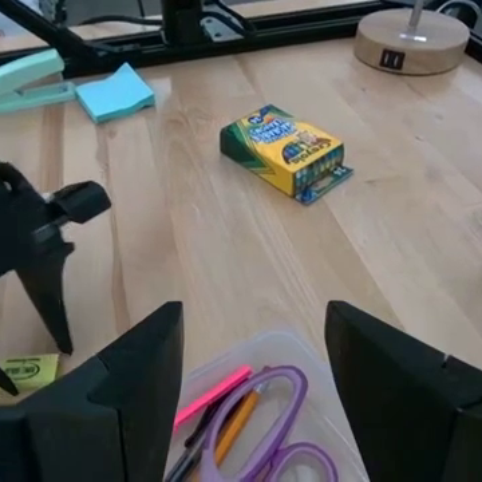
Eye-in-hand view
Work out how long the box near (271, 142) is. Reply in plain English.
The overall length of the box near (271, 142) works out to 11.6 centimetres.
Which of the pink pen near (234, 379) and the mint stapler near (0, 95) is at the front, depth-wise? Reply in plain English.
Between the pink pen near (234, 379) and the mint stapler near (0, 95), the lens is nearest to the pink pen.
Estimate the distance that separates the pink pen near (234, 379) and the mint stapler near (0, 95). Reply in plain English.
The estimated distance from the mint stapler near (0, 95) to the pink pen near (234, 379) is 44.9 centimetres.
